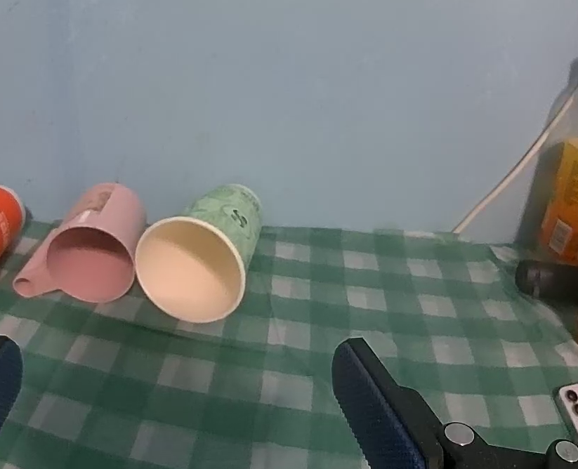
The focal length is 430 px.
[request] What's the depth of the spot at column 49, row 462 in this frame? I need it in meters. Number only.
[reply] 0.20
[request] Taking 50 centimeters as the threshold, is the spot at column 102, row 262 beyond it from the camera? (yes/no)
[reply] no
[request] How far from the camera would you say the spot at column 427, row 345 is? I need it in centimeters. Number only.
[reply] 33
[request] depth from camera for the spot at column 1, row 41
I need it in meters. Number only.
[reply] 0.32
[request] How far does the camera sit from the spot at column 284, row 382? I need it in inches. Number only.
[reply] 11
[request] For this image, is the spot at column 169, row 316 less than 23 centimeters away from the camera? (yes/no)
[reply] no
